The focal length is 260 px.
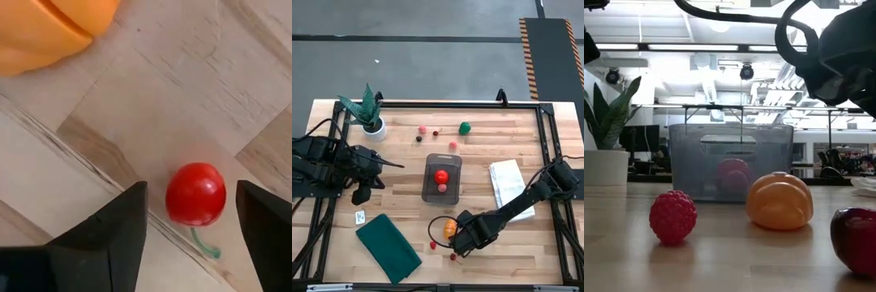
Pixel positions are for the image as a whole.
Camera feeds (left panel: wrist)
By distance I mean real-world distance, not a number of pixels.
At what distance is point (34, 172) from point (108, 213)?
5.8cm

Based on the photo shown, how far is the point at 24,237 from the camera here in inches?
5.16

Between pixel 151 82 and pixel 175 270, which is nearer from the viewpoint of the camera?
pixel 151 82

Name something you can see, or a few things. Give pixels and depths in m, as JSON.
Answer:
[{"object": "small red cherry", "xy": [195, 194], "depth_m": 0.095}]

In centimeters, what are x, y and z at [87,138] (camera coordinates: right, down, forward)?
(-2.4, -0.3, 11.3)

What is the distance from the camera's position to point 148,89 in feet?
0.342

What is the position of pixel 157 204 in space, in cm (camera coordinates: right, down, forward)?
(0.5, 2.6, 11.9)

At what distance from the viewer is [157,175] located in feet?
0.376

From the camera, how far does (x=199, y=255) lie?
12.4 cm

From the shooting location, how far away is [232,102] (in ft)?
0.335

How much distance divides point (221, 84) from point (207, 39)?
1.8cm

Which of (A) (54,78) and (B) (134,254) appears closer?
(B) (134,254)

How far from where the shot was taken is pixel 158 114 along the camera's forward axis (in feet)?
0.350

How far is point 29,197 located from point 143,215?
0.060m

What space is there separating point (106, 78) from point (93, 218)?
5.5 cm

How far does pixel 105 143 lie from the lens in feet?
0.370

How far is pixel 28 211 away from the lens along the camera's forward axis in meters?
0.126

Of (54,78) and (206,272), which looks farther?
(206,272)
